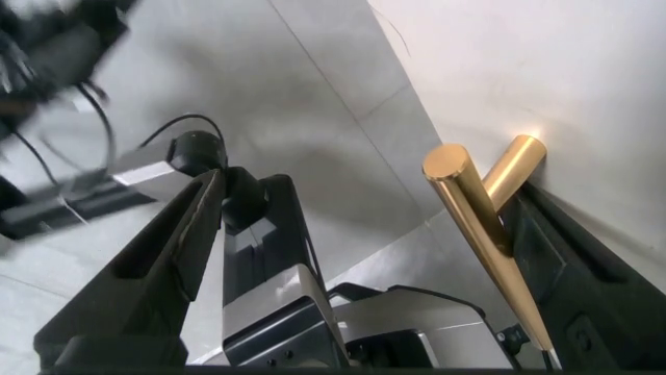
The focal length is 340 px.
Operator: Which one is deeper in the image, the surface at (379, 203) or the surface at (401, 99)?
Robot: The surface at (379, 203).
Operator: Work out whether the surface at (351, 198) or the surface at (408, 292) is the more distant one.
Robot: The surface at (351, 198).
Operator: Please tell me the depth of the surface at (297, 134) as seen from the camera. [cm] A rough figure will do. Don't use digits.
Robot: Seventy centimetres.
Operator: Camera-to-surface at (410, 130) range? [cm] A rough figure will do. Don't use digits.
Robot: Seventy-three centimetres.
Operator: Estimate the camera's range to the surface at (407, 143). [cm] A rough figure will do. Don't use digits.
Robot: Seventy-four centimetres.
